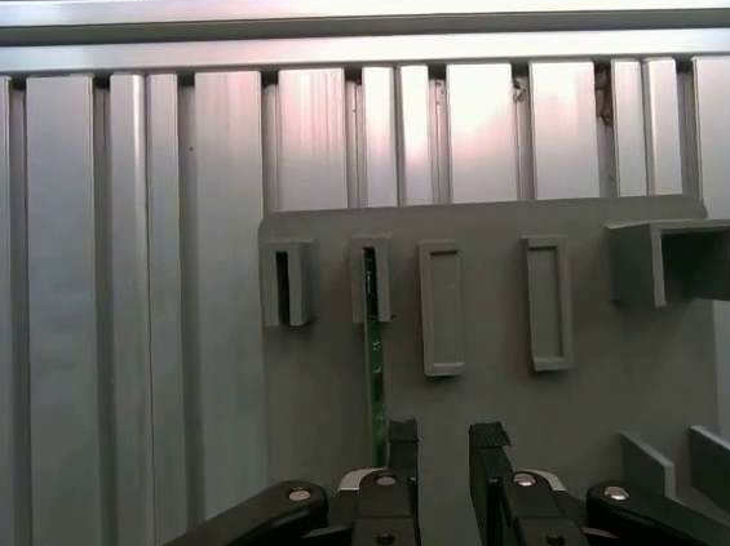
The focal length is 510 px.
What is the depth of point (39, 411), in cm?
23.4
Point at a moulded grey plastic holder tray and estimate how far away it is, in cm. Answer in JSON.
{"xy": [552, 319], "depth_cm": 22.4}
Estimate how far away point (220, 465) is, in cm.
23.5
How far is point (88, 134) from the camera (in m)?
0.240
